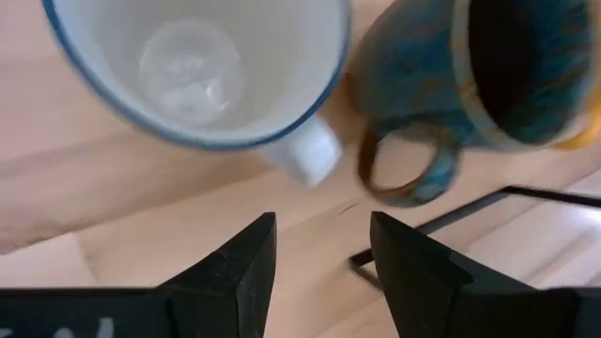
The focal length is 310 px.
hand move to the dark mug at pixel (491, 80) (m; positive means right and down and forward) = (0.11, -0.04, 0.10)
TCP delta to the white mug at pixel (216, 70) (m; positive means right and down and forward) = (-0.06, -0.05, 0.09)
